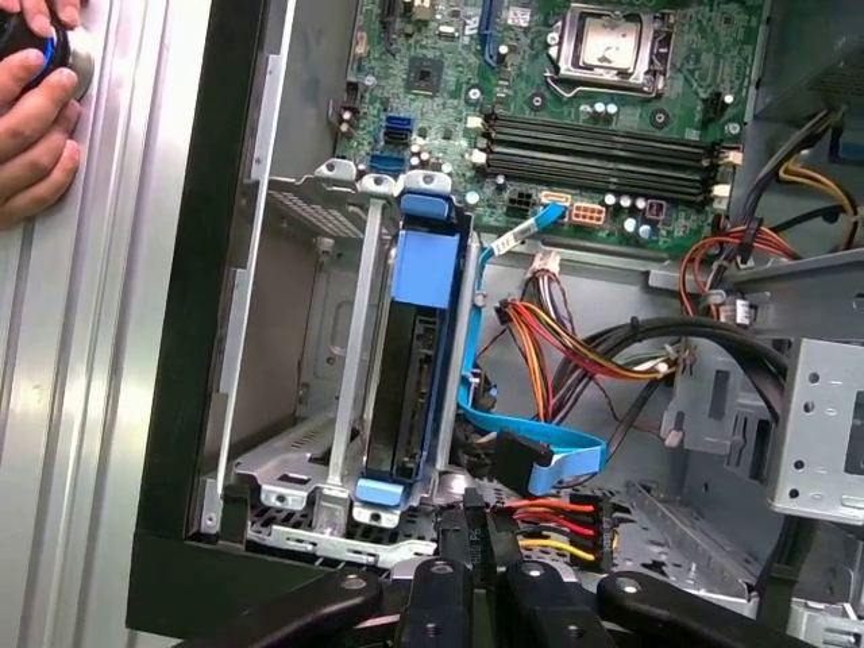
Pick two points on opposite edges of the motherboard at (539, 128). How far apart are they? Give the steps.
Real size: about 24.9 cm
Edge pixels: (338, 128), (743, 128)
Size in the image = 743 - 338 = 405 px
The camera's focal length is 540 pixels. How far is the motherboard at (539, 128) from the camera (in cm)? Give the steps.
Depth = focal length * real size / size in the image = 540 * 24.9 / 405 = 33.2 cm
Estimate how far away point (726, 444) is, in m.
0.29
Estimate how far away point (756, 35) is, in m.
0.33
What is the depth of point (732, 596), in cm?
20.0
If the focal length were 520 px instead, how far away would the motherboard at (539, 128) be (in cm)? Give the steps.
Depth = focal length * real size / size in the image = 520 * 24.9 / 405 = 32.0 cm
